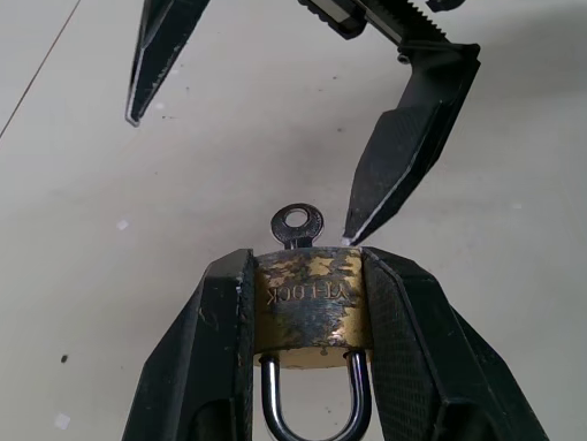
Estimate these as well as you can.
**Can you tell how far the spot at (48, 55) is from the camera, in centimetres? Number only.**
31.2

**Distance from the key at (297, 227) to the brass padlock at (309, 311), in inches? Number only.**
0.9

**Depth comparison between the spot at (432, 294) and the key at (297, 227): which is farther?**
key at (297, 227)

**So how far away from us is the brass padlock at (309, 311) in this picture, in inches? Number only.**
3.5

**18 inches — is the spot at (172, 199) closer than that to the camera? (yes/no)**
yes

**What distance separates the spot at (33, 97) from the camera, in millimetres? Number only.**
284

